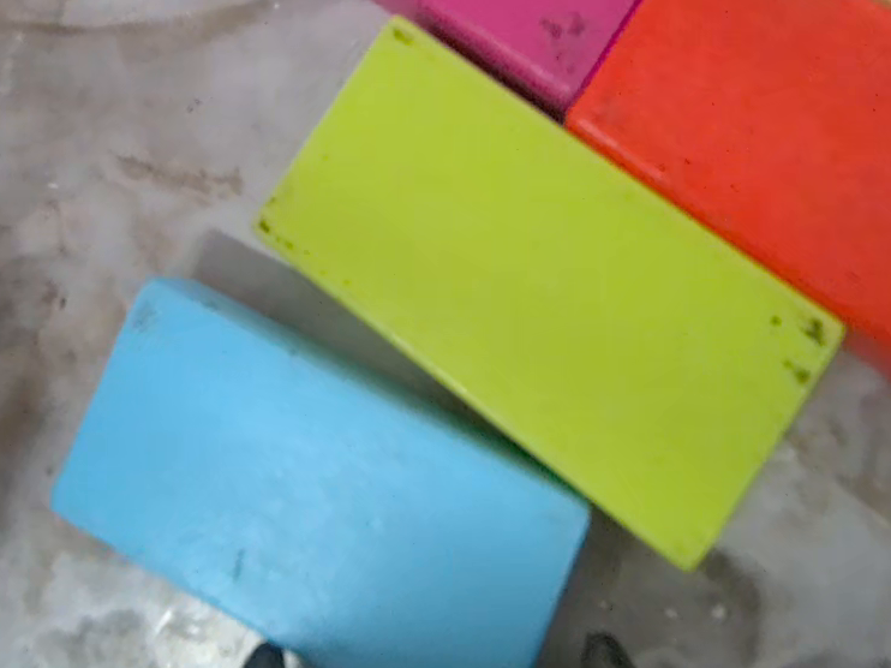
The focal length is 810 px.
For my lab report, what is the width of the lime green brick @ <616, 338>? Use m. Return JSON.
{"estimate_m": 0.029}
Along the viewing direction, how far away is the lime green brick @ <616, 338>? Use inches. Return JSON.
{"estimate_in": 3.4}
